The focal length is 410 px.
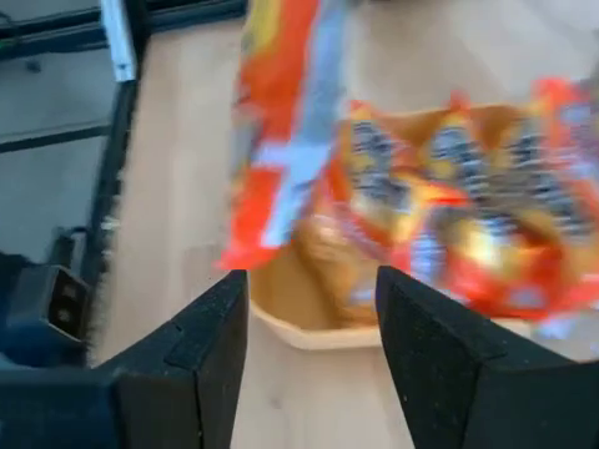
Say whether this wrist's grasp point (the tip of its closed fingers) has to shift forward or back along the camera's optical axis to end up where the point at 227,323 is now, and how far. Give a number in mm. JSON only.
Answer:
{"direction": "back", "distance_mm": 33}

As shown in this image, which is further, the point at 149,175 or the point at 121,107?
the point at 121,107

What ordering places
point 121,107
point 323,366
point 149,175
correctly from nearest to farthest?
point 323,366
point 149,175
point 121,107

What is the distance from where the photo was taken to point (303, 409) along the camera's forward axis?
247 mm

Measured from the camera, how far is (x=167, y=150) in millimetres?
400

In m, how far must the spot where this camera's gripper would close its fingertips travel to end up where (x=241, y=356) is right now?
0.027

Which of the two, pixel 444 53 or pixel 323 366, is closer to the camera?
pixel 323 366

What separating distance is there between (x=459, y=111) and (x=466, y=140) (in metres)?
0.025

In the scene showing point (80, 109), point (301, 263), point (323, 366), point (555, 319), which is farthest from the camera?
point (80, 109)

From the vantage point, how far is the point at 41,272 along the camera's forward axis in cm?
25.4

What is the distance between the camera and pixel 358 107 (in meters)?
0.270

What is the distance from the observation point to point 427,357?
0.081 meters

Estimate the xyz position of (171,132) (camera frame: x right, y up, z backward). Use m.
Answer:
(-0.133, 0.095, -0.416)

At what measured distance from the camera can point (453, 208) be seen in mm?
226

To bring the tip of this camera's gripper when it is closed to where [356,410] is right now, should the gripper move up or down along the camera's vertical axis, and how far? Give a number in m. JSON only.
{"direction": "down", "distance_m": 0.092}

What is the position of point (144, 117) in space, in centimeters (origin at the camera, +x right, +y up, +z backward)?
(-17.0, 11.6, -43.6)

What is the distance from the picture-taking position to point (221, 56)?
49.2 centimetres

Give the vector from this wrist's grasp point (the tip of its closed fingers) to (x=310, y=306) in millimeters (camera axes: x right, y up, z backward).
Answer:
(4, -37, -171)

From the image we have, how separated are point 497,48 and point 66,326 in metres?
0.481

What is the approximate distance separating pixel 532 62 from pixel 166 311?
42.3 cm

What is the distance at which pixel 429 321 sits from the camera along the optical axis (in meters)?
0.080

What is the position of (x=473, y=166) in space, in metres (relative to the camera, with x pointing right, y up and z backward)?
(0.096, 0.032, -0.234)

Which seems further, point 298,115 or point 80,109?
point 80,109

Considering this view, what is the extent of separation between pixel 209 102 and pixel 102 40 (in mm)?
230

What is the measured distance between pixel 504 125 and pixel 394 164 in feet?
0.242

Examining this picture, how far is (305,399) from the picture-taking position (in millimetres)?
250

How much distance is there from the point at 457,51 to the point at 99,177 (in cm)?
39.4
